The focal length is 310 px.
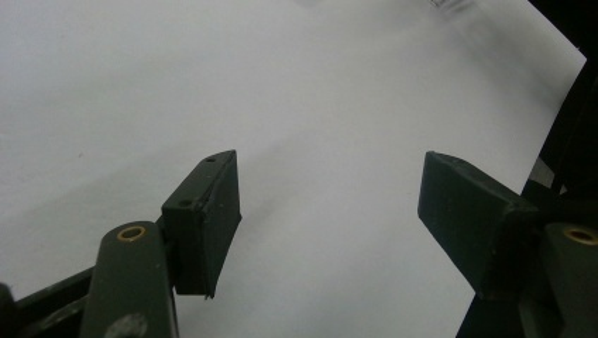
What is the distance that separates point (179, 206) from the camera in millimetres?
70

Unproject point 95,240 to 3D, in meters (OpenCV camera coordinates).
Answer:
(-0.081, 0.028, 0.120)

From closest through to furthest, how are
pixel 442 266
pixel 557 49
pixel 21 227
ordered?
pixel 21 227, pixel 442 266, pixel 557 49

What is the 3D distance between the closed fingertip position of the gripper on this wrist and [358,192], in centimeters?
7.5

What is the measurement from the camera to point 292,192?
0.536 ft

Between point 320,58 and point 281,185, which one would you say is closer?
point 281,185

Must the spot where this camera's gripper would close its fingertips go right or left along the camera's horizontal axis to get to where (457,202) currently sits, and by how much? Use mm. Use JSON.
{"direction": "right", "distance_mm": 35}

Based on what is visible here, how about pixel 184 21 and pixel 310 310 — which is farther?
pixel 184 21

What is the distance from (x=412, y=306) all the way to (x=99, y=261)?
153 millimetres

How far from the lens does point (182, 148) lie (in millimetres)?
150

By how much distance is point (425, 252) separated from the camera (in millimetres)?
181

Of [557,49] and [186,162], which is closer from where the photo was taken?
[186,162]

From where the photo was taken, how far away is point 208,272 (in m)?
0.074

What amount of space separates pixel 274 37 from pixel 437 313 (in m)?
0.197

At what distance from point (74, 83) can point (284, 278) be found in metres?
0.134

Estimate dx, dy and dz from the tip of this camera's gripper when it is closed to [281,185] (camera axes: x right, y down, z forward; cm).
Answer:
(-1.9, 0.7, 5.1)

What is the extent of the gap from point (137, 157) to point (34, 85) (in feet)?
0.179

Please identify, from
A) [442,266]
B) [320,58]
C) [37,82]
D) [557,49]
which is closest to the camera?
[37,82]

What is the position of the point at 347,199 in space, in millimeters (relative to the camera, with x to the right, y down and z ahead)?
(28, 17, 176)

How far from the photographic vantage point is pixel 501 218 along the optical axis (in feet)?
0.231

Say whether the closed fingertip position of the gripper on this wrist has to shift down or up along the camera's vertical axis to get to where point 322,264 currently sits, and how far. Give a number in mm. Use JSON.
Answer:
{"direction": "down", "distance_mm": 45}

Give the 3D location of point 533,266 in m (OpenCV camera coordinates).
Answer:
(0.054, 0.023, 0.070)

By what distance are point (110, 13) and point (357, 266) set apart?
191mm

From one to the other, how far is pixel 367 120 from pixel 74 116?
0.542ft

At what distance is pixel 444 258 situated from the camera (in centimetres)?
18.5

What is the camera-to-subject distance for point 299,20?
22.6 centimetres

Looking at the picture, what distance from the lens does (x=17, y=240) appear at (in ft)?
0.364
